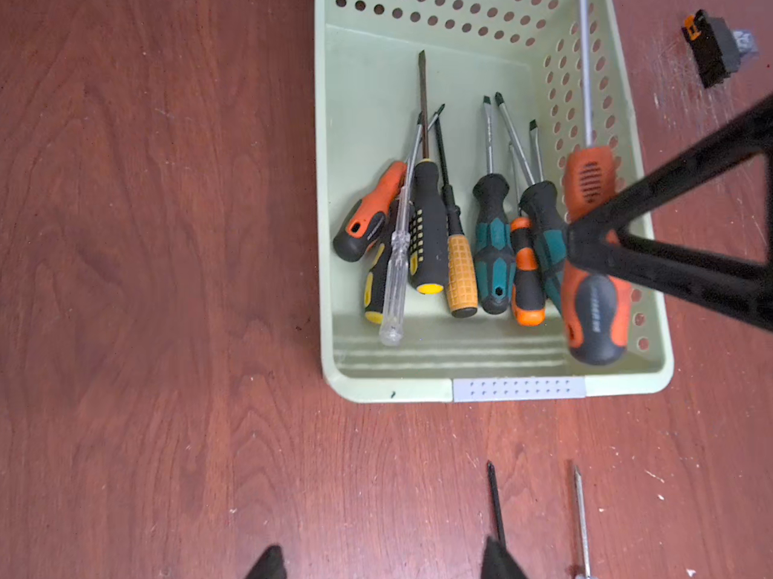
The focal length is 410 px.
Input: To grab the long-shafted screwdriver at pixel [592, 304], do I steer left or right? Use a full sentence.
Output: Horizontally, the long-shafted screwdriver at pixel [592, 304] is offset from the gripper to the right.
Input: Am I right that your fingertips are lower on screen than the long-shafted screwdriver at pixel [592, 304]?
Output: Yes.
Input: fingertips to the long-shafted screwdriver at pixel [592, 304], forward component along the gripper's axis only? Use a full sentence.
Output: The forward distance from the fingertips along the approach axis to the long-shafted screwdriver at pixel [592, 304] is 106 millimeters.
